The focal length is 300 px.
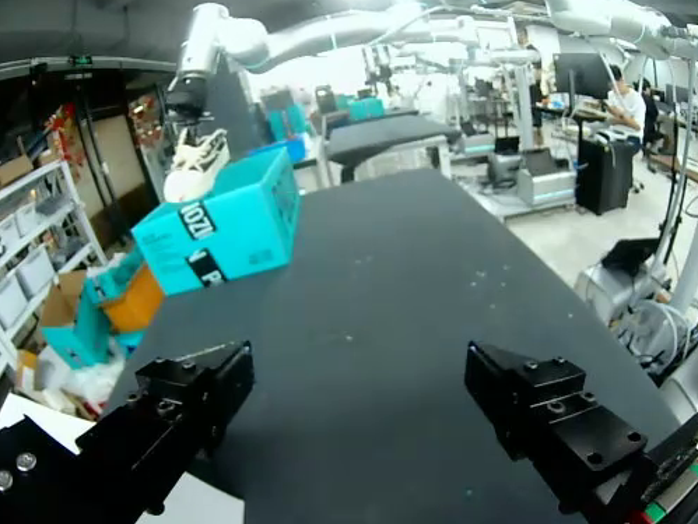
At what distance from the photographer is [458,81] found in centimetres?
304.6

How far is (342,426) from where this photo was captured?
249 millimetres

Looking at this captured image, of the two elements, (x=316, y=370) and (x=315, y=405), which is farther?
(x=316, y=370)

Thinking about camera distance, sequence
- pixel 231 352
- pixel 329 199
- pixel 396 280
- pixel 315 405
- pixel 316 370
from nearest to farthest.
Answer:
pixel 231 352 → pixel 315 405 → pixel 316 370 → pixel 396 280 → pixel 329 199

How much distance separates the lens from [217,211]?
45.9cm

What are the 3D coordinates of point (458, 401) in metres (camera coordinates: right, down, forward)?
(0.100, 0.132, 0.241)

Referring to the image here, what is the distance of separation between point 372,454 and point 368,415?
42 millimetres

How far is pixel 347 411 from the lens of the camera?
0.861 ft

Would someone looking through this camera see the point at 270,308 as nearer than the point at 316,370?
No

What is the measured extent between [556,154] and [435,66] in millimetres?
1176

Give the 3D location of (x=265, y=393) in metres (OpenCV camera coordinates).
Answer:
(-0.094, 0.148, 0.301)

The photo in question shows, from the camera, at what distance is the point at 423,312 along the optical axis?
354 mm

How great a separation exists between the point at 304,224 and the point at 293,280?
221mm

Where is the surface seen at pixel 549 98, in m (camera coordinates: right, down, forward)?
(1.664, -1.340, 1.765)

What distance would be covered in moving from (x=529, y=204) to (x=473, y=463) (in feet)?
6.76

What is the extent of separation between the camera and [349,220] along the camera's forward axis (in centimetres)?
63.5

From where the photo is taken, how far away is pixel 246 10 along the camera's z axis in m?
3.26

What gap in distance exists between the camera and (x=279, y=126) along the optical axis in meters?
1.83

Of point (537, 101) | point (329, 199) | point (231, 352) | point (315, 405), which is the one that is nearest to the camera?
point (231, 352)

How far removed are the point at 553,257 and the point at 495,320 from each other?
58.61 inches

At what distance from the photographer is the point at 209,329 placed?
418 mm

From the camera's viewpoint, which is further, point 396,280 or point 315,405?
point 396,280

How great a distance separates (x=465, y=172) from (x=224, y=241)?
8.937ft
